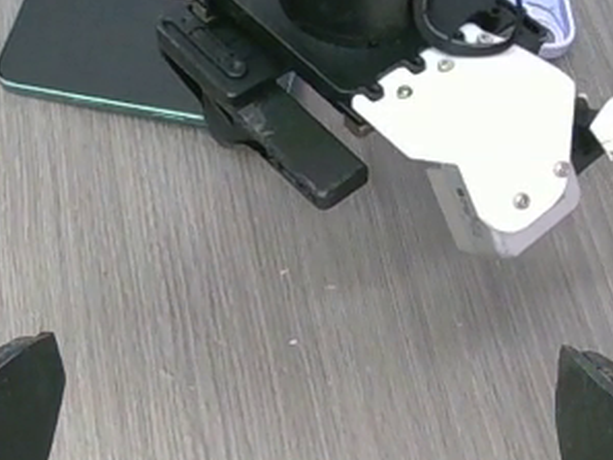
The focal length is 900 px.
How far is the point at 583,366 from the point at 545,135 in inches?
6.52

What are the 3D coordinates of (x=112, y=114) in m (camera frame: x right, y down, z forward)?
(-0.096, -0.057, 0.448)

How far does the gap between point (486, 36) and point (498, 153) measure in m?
0.054

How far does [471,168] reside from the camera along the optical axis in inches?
11.24

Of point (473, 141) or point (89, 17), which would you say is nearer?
point (473, 141)

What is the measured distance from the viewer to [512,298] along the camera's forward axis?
424 millimetres

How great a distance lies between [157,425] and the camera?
383 millimetres

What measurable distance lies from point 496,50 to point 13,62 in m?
0.255

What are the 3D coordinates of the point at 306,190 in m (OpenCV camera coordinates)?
(0.000, -0.014, 0.316)

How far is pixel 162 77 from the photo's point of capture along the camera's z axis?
0.450 m

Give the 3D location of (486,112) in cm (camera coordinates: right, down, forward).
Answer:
(5.9, -3.9, 29.5)

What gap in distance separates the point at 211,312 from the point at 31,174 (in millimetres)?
111

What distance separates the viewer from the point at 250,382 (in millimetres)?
395

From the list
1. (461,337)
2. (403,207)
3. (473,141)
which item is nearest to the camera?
(473,141)

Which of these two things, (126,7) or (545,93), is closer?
(545,93)

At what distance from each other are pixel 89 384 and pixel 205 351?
0.052m

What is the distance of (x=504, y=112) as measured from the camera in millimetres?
294

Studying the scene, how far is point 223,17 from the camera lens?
343 millimetres

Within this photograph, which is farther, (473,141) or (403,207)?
(403,207)

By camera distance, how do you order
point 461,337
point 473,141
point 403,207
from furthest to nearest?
point 403,207 → point 461,337 → point 473,141

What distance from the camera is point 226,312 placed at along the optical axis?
40.8 centimetres

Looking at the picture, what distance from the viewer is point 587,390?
13.0 centimetres

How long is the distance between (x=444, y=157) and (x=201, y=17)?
11.5cm
